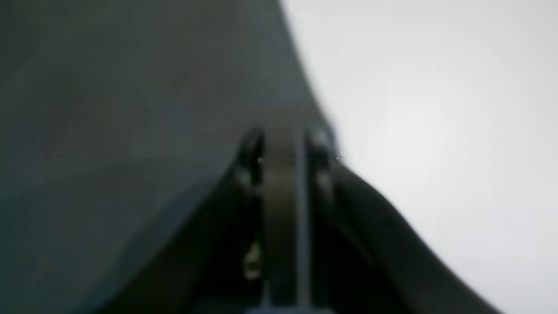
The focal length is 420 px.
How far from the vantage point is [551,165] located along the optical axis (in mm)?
164

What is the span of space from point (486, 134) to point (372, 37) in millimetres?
58

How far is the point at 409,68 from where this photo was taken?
16.3 centimetres

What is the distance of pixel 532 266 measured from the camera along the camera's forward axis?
0.152m

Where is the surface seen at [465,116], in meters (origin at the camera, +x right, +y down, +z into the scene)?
(0.073, -0.016, 0.163)

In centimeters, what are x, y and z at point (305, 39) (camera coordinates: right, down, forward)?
(1.0, -4.2, 15.6)

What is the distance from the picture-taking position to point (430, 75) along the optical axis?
6.46 inches

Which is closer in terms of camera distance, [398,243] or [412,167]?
[398,243]

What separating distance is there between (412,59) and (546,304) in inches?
4.14

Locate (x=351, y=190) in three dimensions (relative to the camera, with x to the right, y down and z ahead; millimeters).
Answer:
(16, 7, 89)

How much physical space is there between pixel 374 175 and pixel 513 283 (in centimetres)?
6.6

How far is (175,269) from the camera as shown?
68mm

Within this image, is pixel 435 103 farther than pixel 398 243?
Yes

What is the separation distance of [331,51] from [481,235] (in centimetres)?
8.8

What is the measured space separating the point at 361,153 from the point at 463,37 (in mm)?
68

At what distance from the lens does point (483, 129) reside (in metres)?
0.163

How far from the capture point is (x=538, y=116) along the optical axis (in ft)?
0.555

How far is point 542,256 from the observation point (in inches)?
6.05

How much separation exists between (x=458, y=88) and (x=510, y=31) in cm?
3.9

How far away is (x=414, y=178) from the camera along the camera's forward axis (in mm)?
152
